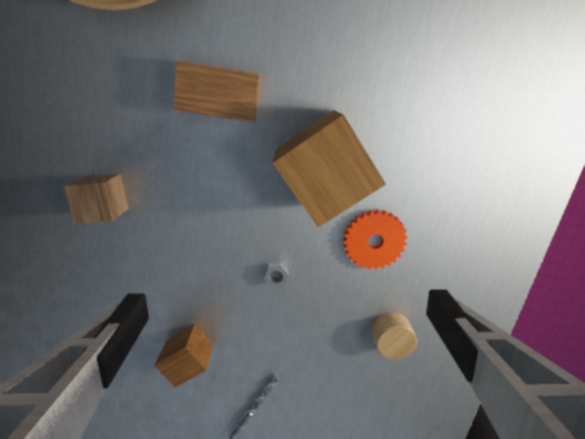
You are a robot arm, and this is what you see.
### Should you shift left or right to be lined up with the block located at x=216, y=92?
Left.

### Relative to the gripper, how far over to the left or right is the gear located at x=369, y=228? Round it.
Right by 3 inches.

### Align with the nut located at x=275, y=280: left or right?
Left.

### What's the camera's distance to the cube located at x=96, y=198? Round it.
11 inches.

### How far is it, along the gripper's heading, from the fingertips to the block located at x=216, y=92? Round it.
7 inches.

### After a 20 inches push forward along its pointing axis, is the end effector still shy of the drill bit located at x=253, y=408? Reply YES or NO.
NO.

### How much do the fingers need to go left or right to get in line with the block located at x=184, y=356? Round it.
Left by 4 inches.

